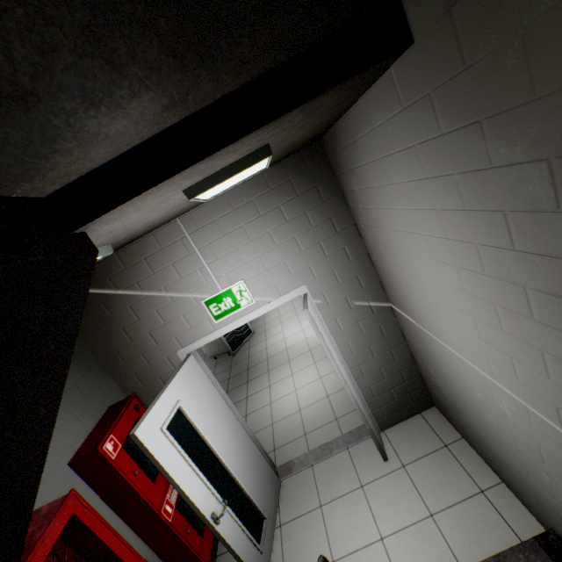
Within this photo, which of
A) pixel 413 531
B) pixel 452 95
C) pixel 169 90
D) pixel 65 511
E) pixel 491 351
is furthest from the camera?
pixel 413 531

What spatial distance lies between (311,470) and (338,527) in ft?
2.37

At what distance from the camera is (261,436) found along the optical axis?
14.5ft

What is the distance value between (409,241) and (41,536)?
9.12ft

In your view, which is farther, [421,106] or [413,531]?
[413,531]

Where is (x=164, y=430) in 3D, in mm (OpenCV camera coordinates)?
(-954, 1228, 2305)

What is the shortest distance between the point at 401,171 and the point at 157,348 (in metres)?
2.76

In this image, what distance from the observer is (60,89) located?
666mm

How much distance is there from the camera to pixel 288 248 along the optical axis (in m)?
2.82

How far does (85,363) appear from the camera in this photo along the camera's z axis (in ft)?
9.06

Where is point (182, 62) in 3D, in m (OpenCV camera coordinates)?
(-0.26, -0.57, 0.73)

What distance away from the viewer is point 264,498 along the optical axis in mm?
3121

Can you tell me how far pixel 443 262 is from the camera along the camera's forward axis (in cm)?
161

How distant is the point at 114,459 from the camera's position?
2.21m

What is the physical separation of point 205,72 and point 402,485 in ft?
12.1

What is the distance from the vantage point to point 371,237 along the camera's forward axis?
8.43 ft

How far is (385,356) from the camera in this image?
3.24 meters

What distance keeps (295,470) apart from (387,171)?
3.65m

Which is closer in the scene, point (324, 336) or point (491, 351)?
point (491, 351)

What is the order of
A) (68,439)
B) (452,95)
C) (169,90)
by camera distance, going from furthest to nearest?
1. (68,439)
2. (452,95)
3. (169,90)

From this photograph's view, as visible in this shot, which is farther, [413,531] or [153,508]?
[413,531]

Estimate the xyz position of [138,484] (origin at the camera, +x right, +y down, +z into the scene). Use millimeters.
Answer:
(-1170, 1667, 2305)

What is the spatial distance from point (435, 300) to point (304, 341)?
4602 millimetres
